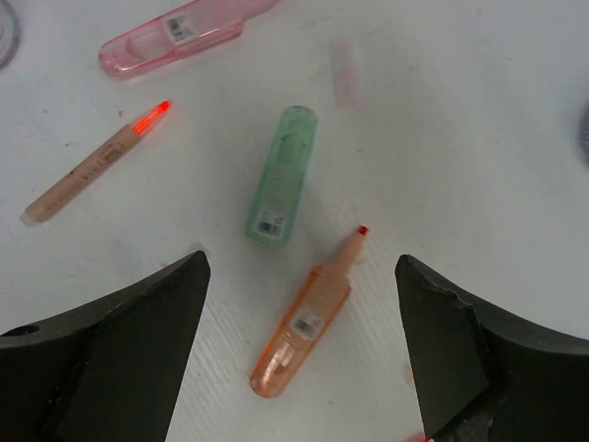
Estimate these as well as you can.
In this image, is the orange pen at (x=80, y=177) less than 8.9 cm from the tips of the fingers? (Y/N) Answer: N
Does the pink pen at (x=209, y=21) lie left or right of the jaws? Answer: left
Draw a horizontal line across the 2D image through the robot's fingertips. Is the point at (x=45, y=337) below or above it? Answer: below
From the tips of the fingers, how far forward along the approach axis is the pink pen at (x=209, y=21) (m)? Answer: 0.150 m
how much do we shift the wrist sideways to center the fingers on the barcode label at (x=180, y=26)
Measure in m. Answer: left: 0.074 m
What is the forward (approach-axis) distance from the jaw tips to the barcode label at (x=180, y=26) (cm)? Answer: 14.6 cm
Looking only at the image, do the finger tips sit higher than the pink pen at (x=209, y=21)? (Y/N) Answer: N
